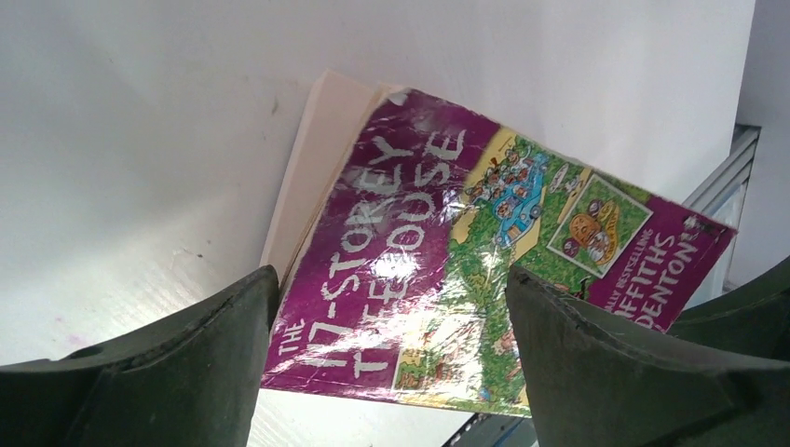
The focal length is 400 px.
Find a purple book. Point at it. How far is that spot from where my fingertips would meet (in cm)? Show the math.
Where the fingertips would meet: at (392, 272), depth ≈ 14.9 cm
Purple book: at (459, 202), depth ≈ 15.1 cm
Forward = object depth - fingertip depth = 15.1 - 14.9 = 0.2 cm
Right of the fingertips ≈ 2.5 cm
Down from the fingertips ≈ -2.6 cm
Total distance = √(forward² + right² + down²) = √(0.2² + 2.5² + (-2.6)²) = 3.6 cm
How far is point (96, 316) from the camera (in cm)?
15.1
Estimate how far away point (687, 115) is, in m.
0.38
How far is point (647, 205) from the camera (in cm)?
18.0
